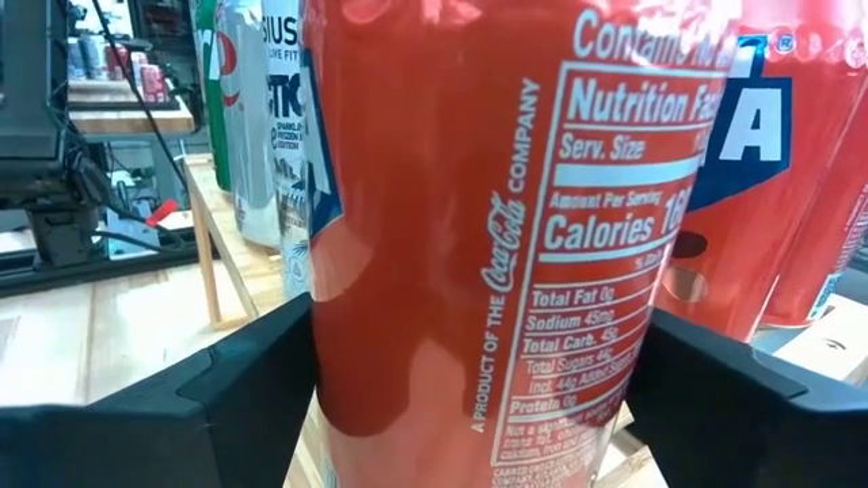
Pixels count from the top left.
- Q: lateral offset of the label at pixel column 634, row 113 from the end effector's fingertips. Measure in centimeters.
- right by 1.3 centimeters
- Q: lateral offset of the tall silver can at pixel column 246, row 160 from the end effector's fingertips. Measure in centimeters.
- left by 9.4 centimeters
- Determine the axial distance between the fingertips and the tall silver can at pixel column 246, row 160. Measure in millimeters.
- about 101 millimeters
